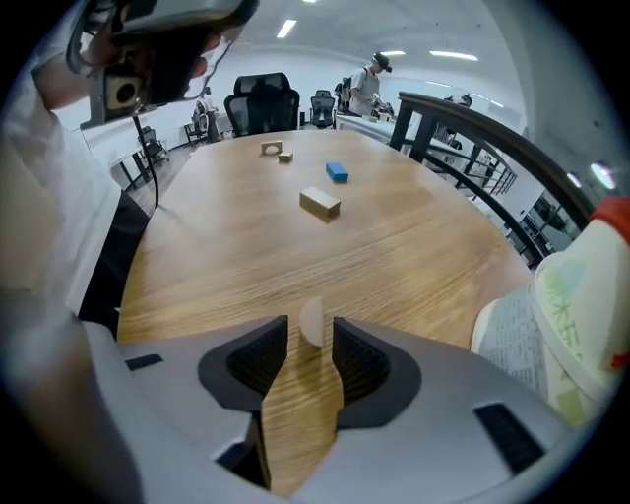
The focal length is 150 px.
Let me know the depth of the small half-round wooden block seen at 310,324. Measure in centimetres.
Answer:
About 10.9 centimetres
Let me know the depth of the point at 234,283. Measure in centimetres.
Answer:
About 14.6 centimetres
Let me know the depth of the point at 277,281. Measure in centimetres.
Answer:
About 15.0 centimetres
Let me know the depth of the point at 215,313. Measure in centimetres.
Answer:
About 12.5 centimetres
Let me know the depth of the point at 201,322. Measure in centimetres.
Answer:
About 11.7 centimetres
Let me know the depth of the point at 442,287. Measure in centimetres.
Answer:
About 14.8 centimetres
